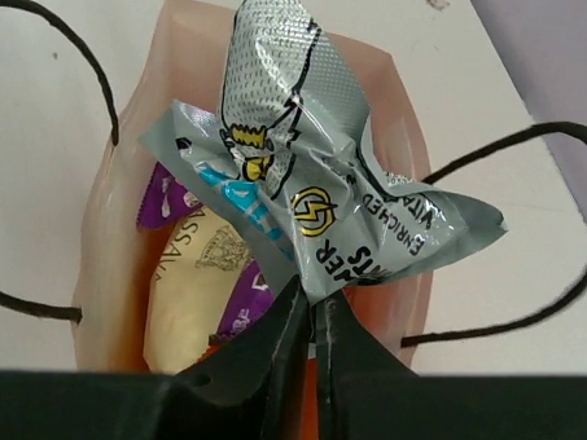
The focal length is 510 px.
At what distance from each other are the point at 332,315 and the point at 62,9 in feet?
1.74

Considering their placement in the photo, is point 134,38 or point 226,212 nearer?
point 226,212

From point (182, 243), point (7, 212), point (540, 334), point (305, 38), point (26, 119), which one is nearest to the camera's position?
point (305, 38)

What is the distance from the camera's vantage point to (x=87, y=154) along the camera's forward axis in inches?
18.98

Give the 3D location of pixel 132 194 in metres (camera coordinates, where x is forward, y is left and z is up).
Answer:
(0.262, 0.080, 0.013)

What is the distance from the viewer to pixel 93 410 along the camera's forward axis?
0.03 meters

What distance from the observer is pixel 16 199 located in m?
0.46

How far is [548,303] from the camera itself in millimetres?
530

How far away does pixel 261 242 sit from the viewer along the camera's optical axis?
140mm

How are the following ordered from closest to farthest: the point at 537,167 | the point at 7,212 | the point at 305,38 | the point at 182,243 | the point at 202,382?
the point at 202,382 → the point at 305,38 → the point at 182,243 → the point at 7,212 → the point at 537,167

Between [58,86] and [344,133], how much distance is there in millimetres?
450

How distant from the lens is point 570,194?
1.912ft

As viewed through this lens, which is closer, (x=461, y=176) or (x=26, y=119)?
(x=26, y=119)

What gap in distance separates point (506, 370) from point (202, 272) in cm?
38.4

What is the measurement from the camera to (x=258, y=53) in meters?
0.12

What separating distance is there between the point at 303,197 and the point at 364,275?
0.03m

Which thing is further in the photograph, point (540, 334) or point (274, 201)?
point (540, 334)

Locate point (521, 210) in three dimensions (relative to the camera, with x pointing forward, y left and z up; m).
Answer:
(0.561, -0.261, 0.011)

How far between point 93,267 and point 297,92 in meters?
0.13

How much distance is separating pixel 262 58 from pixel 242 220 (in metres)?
0.04

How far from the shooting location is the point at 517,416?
0.101 ft

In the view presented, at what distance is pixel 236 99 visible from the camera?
0.13m

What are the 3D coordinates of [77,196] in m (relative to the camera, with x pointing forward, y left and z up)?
(0.468, 0.192, 0.021)
